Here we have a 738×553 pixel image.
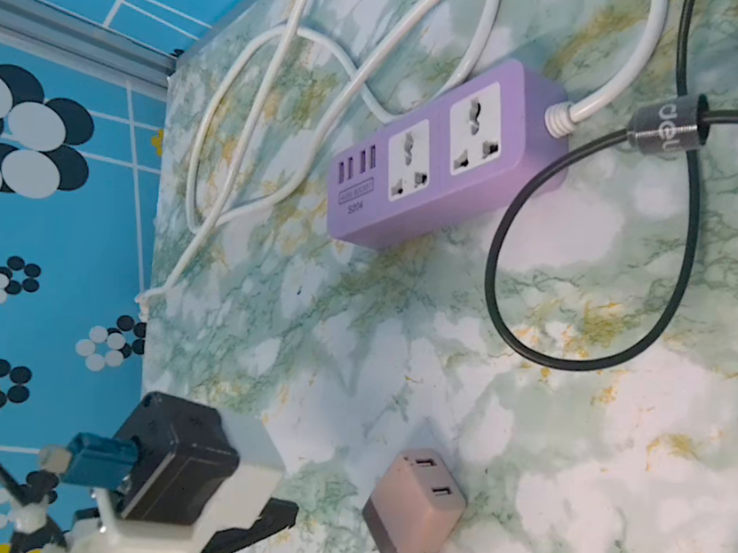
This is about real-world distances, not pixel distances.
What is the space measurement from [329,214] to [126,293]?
0.461 meters

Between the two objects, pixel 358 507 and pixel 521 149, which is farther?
pixel 358 507

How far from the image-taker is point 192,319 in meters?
0.592

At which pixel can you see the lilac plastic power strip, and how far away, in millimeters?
[449, 156], 298 millimeters

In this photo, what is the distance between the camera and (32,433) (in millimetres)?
706

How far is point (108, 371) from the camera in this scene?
74.7 cm

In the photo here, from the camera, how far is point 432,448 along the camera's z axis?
1.021 ft

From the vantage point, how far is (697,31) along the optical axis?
0.754ft

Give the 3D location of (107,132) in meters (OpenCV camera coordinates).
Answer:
(-0.274, -0.144, 0.777)

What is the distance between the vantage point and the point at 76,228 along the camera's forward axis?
0.752 metres

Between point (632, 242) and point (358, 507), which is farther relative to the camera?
point (358, 507)

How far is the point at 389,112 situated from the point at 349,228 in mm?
83

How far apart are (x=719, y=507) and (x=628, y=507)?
1.49 inches

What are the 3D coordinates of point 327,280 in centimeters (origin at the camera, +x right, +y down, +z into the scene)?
(-2.2, 0.3, 42.2)

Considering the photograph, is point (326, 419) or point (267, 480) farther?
point (326, 419)

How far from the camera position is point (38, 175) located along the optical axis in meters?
0.741

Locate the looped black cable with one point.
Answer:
(689, 262)

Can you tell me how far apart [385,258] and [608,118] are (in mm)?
160

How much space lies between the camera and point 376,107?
399 millimetres
